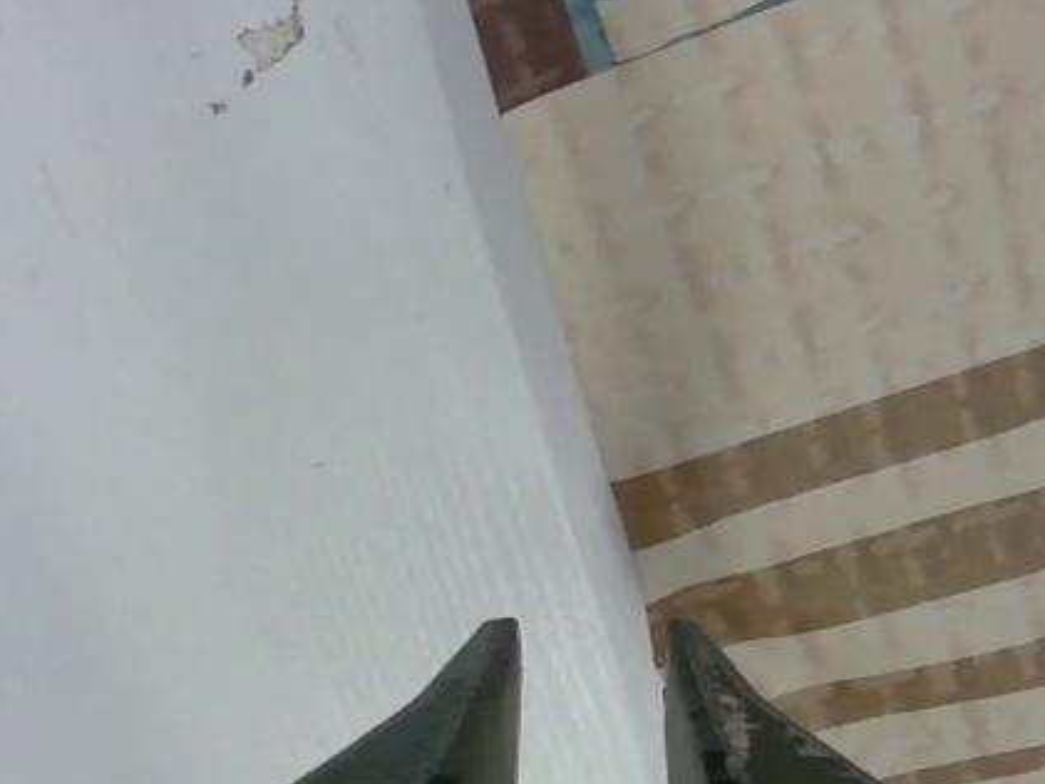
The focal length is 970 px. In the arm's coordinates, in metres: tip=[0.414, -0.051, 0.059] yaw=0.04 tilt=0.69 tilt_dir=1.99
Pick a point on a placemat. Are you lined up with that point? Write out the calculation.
Placemat: at (986, 420)
Where the gripper would land if lowered vertically: (649, 567)
Gap right in the picture ~ 0.058 m
Gap up in the picture ~ 0.031 m
Picture right, in the arm's axes = (cos(yaw), sin(yaw)) = (cos(0.04), sin(0.04)) = (0.999, 0.040)
Picture up, in the arm's axes = (-sin(yaw), cos(yaw)) = (-0.040, 0.999)
Move = gap right * picture right + gap up * picture up = 0.058 * (0.999, 0.040) + 0.031 * (-0.040, 0.999) = (0.057, 0.033) m
New position = tip + move = (0.414, -0.051) + (0.057, 0.033) = (0.471, -0.018) m
Distance to move = sqrt(0.057**2 + 0.033**2) = 0.066 m
Lined up (within 0.02 m)? 0.066 >= 0.02, so no
